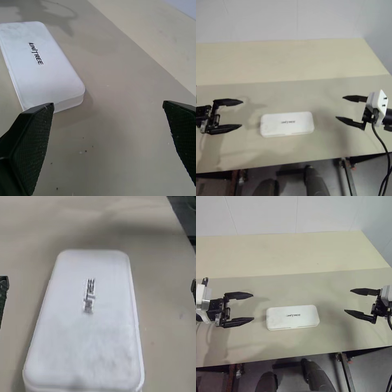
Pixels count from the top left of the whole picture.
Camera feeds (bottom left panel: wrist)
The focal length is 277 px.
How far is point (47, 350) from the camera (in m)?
0.205
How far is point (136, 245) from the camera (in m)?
0.388
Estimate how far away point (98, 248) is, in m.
0.383
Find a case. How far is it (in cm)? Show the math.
Position in the image: (86, 327)
Edge pixels: (33, 333), (138, 333)
Size in pixels = 138 − 33 = 105 px
Real size ≈ 8.4 cm
Distance = focal length × real size ÷ size in pixels = 277 × 8.4 ÷ 105 = 22.2 cm
